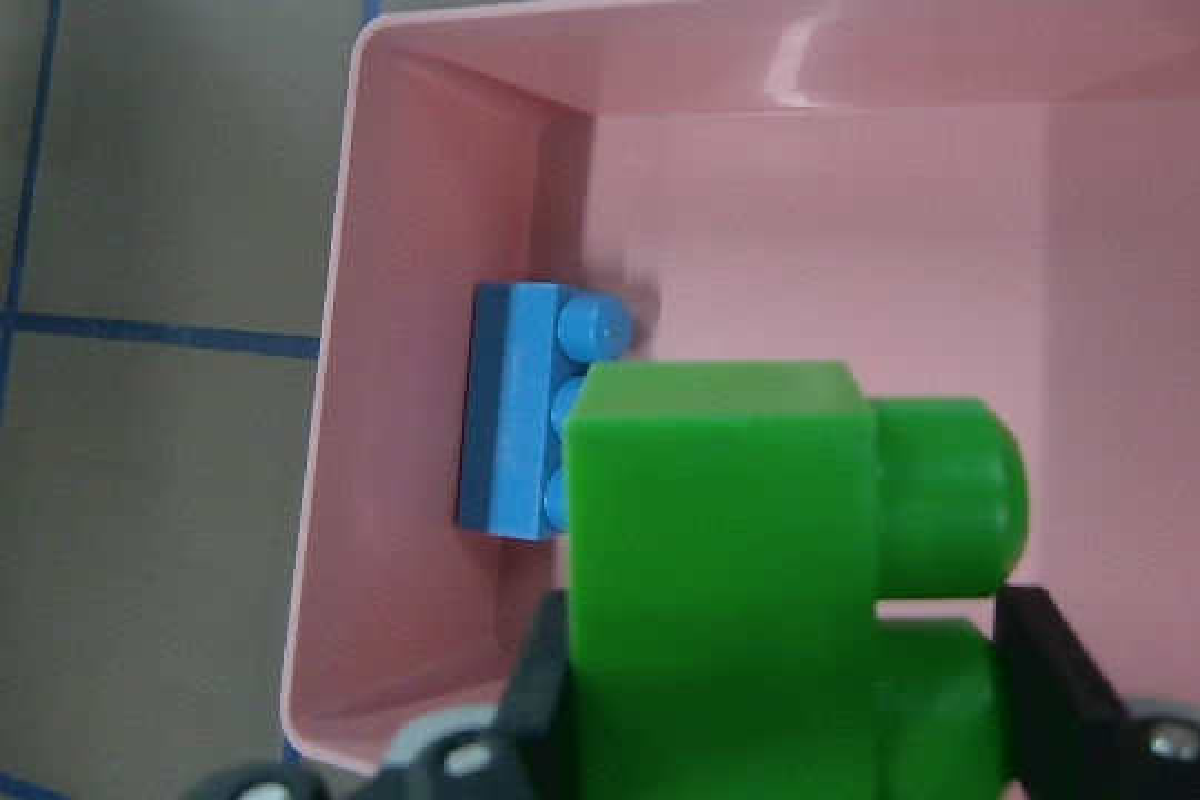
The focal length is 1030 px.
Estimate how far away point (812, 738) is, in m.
0.131
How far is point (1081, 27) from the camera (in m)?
0.291
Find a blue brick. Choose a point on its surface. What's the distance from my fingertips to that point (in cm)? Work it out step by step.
Where the fingertips would meet: pixel (791, 638), depth ≈ 16.0 cm
Blue brick: pixel (536, 338), depth ≈ 39.1 cm
Forward = object depth − fingertip depth = 39.1 − 16.0 = 23.1 cm
Right of the fingertips ≈ -7.9 cm
Down from the fingertips ≈ -3.0 cm
Total distance = √(forward² + right² + down²) = √(23.1² + (-7.9)² + (-3.0)²) = 24.6 cm
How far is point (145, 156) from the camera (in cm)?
54.7
